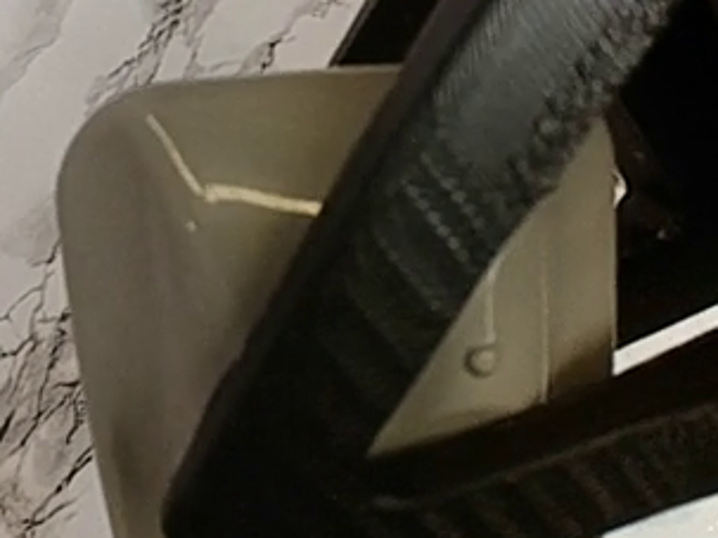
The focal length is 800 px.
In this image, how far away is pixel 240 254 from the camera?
0.061m

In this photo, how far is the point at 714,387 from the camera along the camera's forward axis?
56mm

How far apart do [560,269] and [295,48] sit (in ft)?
0.847

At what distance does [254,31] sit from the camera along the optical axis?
305 mm

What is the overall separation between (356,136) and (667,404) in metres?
0.032

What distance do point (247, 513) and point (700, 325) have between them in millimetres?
245

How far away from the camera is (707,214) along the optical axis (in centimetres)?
9.5

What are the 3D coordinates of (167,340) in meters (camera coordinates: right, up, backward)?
(-0.015, -0.006, -0.063)

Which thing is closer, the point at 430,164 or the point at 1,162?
the point at 430,164

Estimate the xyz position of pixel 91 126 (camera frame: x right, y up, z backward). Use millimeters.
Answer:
(-22, 11, -63)

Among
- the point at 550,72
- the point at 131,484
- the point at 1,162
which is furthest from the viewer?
the point at 1,162

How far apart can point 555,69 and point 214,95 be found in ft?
0.093

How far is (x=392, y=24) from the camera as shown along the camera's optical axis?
83 millimetres

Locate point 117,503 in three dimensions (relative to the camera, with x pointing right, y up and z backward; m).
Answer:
(-0.022, -0.021, -0.068)

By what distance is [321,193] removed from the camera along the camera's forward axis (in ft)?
0.203

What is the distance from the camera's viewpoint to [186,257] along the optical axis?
6.1cm

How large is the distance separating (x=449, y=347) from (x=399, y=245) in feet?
0.046

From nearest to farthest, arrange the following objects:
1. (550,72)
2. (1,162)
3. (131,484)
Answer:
(550,72) → (131,484) → (1,162)

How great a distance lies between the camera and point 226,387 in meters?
0.056

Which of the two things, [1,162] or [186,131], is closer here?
[186,131]

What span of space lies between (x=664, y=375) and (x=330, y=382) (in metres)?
0.027

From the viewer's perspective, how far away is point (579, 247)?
0.063 m

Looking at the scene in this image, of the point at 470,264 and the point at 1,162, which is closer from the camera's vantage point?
the point at 470,264
